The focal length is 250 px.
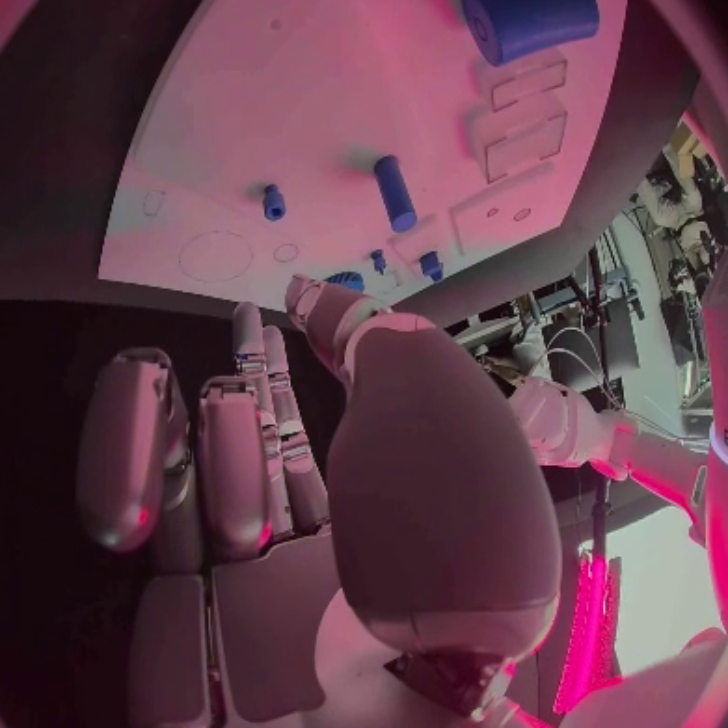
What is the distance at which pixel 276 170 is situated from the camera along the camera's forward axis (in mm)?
133

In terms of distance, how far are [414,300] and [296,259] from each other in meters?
0.273

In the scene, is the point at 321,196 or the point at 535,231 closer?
the point at 321,196

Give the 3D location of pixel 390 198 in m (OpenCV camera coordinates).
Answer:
(0.016, -0.078, 0.137)

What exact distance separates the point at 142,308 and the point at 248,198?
0.519 ft

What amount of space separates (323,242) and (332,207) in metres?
0.040

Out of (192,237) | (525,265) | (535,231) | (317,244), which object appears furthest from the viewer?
(525,265)

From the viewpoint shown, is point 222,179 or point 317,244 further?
point 317,244

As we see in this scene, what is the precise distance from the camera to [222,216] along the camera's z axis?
14.6 cm

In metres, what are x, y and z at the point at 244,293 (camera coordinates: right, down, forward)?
(-0.126, -0.063, 0.244)

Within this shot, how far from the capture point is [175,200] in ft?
0.378

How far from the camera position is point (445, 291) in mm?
451

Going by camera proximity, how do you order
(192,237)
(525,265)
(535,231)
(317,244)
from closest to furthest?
(192,237) < (317,244) < (535,231) < (525,265)

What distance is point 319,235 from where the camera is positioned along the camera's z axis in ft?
0.672

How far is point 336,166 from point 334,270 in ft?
0.407

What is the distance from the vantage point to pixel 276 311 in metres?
0.310

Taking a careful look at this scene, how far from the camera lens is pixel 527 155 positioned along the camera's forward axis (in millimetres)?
146

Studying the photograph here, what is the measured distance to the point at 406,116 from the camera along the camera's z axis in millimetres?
125

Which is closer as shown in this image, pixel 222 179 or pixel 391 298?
pixel 222 179

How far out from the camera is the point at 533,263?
0.424 metres

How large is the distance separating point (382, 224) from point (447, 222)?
0.073 meters

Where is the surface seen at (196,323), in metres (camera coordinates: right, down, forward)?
(-0.194, -0.042, 0.249)

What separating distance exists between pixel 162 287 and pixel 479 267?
43.2cm
